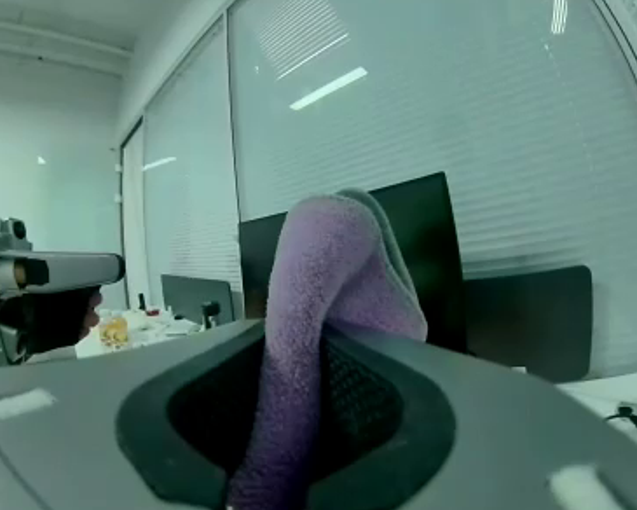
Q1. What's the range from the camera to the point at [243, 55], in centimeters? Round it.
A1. 96

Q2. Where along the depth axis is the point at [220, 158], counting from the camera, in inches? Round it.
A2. 45

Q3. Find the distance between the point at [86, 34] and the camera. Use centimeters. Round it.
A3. 163

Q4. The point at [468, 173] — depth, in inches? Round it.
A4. 22

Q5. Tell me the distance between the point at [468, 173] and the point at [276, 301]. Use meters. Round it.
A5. 0.62

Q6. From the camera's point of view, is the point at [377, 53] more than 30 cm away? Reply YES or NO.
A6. YES

